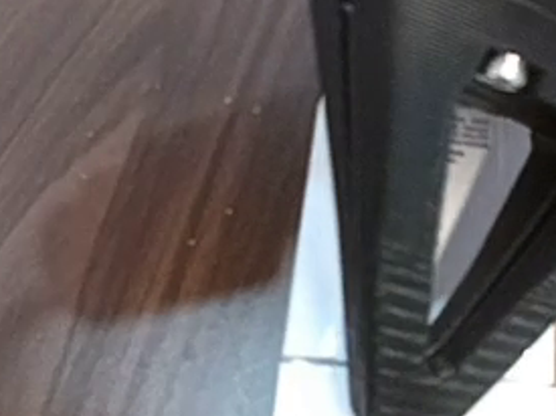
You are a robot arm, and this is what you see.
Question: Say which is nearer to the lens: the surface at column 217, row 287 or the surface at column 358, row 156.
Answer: the surface at column 358, row 156

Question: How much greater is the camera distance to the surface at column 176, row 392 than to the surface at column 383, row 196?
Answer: approximately 5.2 cm

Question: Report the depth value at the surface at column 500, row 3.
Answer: approximately 7.8 cm

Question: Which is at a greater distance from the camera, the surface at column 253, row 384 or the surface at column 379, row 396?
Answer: the surface at column 253, row 384

